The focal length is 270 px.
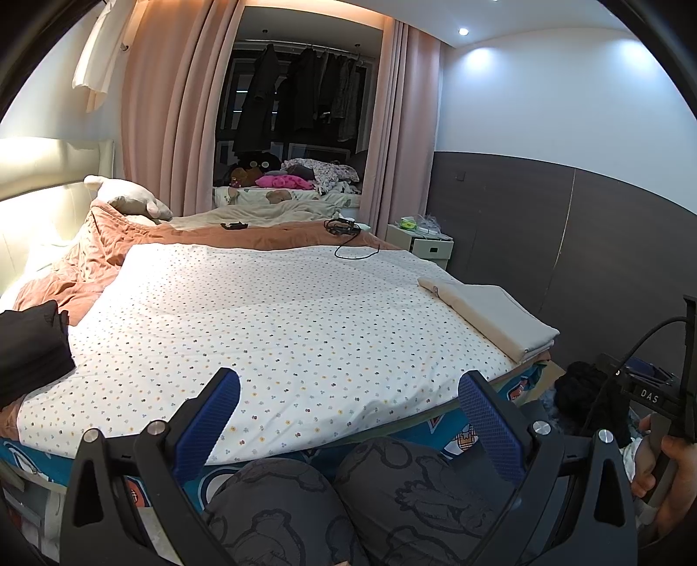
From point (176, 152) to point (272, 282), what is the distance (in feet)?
4.411

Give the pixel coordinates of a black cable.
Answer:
(345,257)

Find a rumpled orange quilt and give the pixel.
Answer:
[100, 248]

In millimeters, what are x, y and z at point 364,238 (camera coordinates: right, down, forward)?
(90, -265, 1273)

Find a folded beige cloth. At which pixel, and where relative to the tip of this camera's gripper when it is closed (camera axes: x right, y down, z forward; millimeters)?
(492, 315), offset (396, 22, 524)

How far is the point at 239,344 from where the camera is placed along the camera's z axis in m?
0.495

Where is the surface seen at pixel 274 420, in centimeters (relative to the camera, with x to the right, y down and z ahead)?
(-10.1, 17.8, 34.3)

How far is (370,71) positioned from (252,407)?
301.6cm

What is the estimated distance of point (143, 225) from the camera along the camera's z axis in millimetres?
936

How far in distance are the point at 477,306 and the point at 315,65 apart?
7.536 ft

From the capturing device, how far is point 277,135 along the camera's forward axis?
215.5 cm

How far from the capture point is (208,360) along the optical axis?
1.455 ft

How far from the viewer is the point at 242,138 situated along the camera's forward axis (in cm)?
185.9

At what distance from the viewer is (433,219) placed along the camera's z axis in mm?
2113

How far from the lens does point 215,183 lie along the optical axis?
190.5 centimetres

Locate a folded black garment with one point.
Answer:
(31, 343)

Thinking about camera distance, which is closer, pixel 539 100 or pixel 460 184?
pixel 539 100

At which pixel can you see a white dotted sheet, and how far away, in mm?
(270, 322), 581 mm

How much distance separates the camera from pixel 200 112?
4.111 ft

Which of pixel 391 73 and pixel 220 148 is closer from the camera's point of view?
pixel 391 73

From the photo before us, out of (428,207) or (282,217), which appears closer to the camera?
(282,217)

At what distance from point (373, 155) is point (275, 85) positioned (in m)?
1.055
